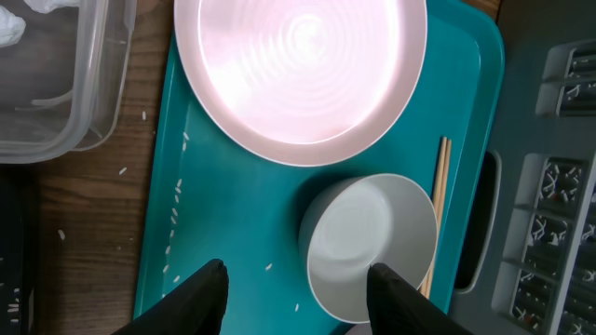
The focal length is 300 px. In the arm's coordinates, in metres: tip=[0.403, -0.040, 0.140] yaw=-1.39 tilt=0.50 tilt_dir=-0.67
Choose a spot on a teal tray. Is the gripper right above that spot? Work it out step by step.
Teal tray: pixel (247, 194)
Where the gripper would land: (224, 188)
Offset right in the image: about 0.017 m
Offset up in the image: about -0.007 m
Image right, in the arm's axes = (cos(yaw), sin(yaw)) = (cos(-1.39), sin(-1.39)) = (0.180, -0.984)
Image up, in the arm's axes = (-sin(yaw), cos(yaw)) = (0.984, 0.180)
Move = offset right * image right + offset up * image up = 0.017 * (0.180, -0.984) + (-0.007) * (0.984, 0.180) = (-0.004, -0.018) m
Target = tip + move = (0.403, -0.040) + (-0.004, -0.018) = (0.399, -0.058) m
Length of the move = sqrt((-0.004)^2 + (-0.018)^2) = 0.018 m
Lined up (within 0.02 m)? 0.018 < 0.02, so yes
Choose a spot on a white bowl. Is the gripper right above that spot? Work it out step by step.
White bowl: pixel (369, 221)
Where the gripper would land: (224, 188)
Offset right in the image: about 0.128 m
Offset up in the image: about -0.039 m
Image right, in the arm's axes = (cos(yaw), sin(yaw)) = (cos(-1.39), sin(-1.39)) = (0.180, -0.984)
Image up, in the arm's axes = (-sin(yaw), cos(yaw)) = (0.984, 0.180)
Move = offset right * image right + offset up * image up = 0.128 * (0.180, -0.984) + (-0.039) * (0.984, 0.180) = (-0.015, -0.133) m
Target = tip + move = (0.403, -0.040) + (-0.015, -0.133) = (0.388, -0.173) m
Length of the move = sqrt((-0.015)^2 + (-0.133)^2) = 0.134 m
Lined up (within 0.02 m)? 0.134 >= 0.02, so no
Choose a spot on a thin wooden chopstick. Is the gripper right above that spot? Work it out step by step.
Thin wooden chopstick: pixel (441, 177)
Where the gripper would land: (224, 188)
Offset right in the image: about 0.214 m
Offset up in the image: about -0.002 m
Image right, in the arm's axes = (cos(yaw), sin(yaw)) = (cos(-1.39), sin(-1.39)) = (0.180, -0.984)
Image up, in the arm's axes = (-sin(yaw), cos(yaw)) = (0.984, 0.180)
Move = offset right * image right + offset up * image up = 0.214 * (0.180, -0.984) + (-0.002) * (0.984, 0.180) = (0.037, -0.211) m
Target = tip + move = (0.403, -0.040) + (0.037, -0.211) = (0.440, -0.251) m
Length of the move = sqrt(0.037^2 + (-0.211)^2) = 0.214 m
Lined up (within 0.02 m)? 0.214 >= 0.02, so no
